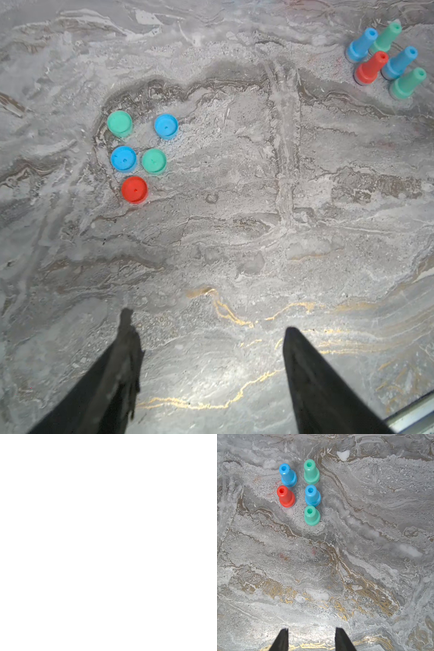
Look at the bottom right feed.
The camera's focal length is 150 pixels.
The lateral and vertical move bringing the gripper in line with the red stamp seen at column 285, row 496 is 44 millimeters left and 61 millimeters up.
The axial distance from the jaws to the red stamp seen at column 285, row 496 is 171 millimeters.
